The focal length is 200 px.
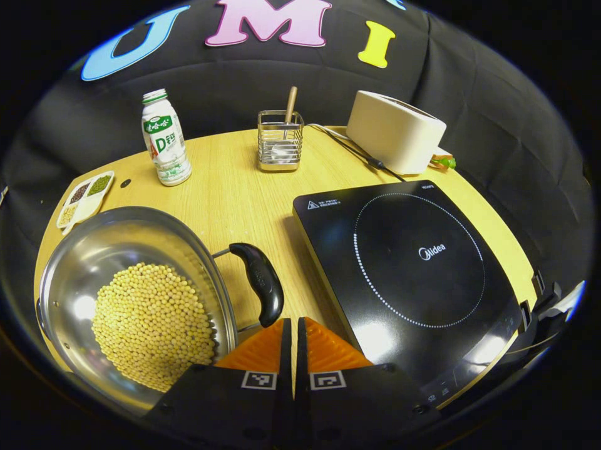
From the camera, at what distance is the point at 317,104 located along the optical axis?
1.623 ft

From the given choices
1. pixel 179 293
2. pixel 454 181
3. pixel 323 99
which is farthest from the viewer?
pixel 323 99

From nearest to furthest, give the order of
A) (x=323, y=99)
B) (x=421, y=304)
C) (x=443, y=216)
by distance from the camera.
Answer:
(x=421, y=304)
(x=443, y=216)
(x=323, y=99)

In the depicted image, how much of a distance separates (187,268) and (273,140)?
0.827 ft

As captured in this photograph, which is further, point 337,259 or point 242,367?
point 337,259

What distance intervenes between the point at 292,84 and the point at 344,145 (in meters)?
0.26

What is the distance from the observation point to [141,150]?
40.3cm

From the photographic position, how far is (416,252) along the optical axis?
0.612ft

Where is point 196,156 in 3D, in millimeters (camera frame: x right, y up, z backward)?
(-225, 171, -371)

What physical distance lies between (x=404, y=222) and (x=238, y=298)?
0.21 meters

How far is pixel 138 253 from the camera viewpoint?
188mm

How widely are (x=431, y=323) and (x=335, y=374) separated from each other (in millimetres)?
137

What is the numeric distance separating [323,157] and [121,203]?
1.400 ft

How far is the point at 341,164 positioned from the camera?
389 millimetres

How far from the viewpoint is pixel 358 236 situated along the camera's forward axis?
19.4 centimetres

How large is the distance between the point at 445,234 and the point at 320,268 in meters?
0.17

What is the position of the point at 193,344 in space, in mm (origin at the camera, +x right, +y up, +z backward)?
(-106, -135, -144)

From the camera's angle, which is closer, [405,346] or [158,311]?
[405,346]

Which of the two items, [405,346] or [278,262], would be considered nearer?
[405,346]

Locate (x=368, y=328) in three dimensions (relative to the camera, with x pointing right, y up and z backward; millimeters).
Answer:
(56, -94, -135)

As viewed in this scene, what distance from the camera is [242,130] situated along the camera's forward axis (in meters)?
0.47

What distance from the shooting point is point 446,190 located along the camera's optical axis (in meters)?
0.37

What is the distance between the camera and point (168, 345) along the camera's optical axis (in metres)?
0.14
